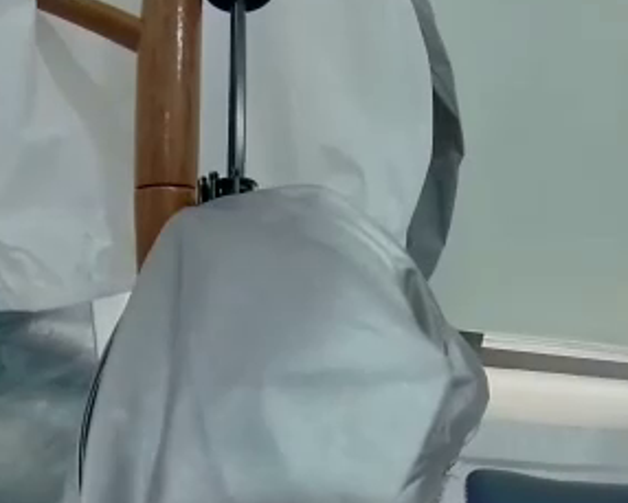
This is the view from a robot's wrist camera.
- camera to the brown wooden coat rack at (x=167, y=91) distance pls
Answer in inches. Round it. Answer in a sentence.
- The depth is 5in.
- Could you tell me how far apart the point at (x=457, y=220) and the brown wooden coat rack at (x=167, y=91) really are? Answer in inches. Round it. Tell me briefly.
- Best guess: 30in.
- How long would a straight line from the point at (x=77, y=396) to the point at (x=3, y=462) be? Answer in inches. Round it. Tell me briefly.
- About 9in, straight-line.
